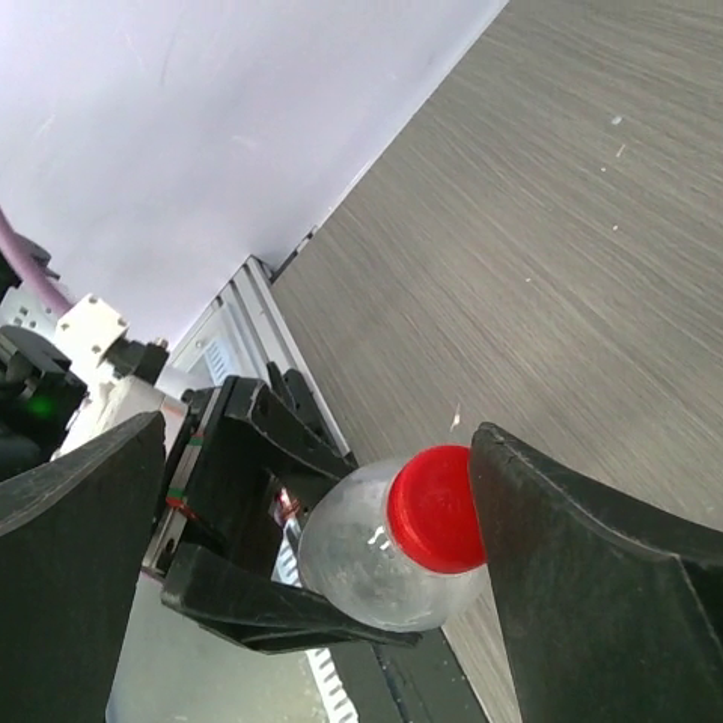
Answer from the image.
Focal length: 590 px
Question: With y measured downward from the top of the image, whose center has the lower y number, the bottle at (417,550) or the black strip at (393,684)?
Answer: the bottle

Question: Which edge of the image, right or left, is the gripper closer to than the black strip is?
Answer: left

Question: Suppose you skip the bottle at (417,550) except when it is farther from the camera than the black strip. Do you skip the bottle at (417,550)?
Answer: yes

